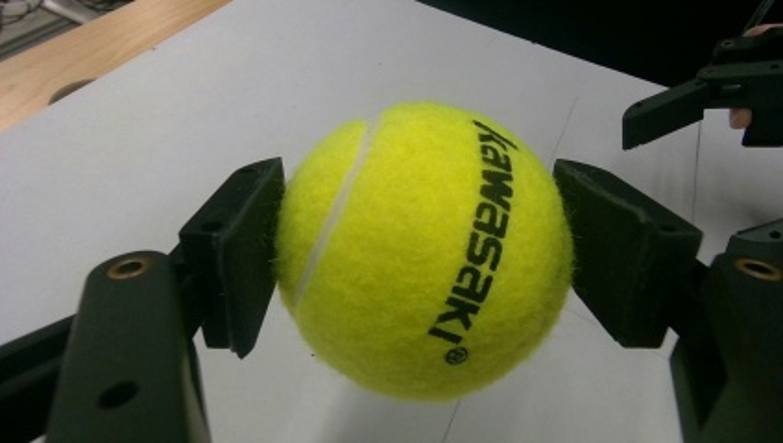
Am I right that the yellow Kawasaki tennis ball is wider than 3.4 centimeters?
Yes.

